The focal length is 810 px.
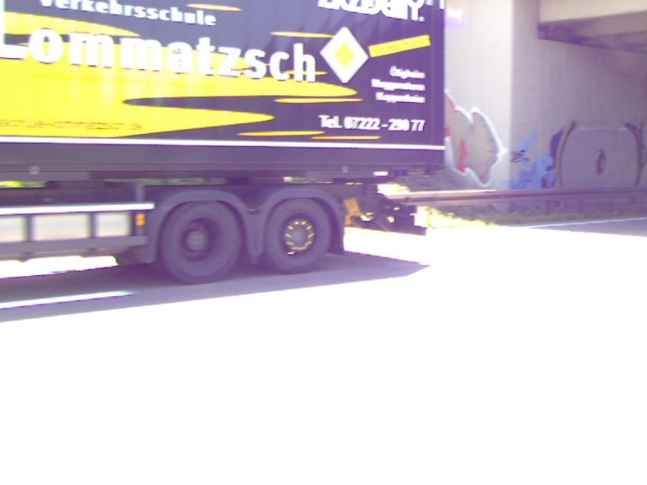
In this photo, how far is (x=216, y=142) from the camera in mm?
9923

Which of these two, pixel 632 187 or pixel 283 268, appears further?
pixel 632 187

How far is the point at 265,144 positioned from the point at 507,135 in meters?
13.0

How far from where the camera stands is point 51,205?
9.04 meters

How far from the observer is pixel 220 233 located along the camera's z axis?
1036 centimetres

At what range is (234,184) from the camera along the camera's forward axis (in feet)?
35.6

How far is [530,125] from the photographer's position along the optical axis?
22.0 metres

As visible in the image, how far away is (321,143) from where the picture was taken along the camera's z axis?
421 inches

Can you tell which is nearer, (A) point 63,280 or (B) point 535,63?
(A) point 63,280

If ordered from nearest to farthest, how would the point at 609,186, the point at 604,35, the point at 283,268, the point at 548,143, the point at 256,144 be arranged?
the point at 256,144 → the point at 283,268 → the point at 609,186 → the point at 548,143 → the point at 604,35

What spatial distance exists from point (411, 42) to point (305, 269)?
3.43 metres

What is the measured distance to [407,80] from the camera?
1122 cm

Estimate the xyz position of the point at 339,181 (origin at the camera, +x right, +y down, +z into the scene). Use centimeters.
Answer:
(28, -94, 1293)

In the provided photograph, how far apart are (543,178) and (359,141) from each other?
1289cm

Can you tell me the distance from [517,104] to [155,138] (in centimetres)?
1432

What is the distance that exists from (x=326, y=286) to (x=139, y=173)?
101 inches

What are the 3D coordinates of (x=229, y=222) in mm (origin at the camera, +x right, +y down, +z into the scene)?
(-1160, -259, 10505)

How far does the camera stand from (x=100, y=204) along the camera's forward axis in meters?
9.30

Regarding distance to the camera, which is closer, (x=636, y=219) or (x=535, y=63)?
(x=636, y=219)

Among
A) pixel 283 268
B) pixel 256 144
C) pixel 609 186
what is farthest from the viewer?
pixel 609 186

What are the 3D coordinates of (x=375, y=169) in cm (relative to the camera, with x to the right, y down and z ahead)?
(73, -99, 1129)

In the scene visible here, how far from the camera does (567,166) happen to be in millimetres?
22980

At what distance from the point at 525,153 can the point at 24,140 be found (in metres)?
15.9
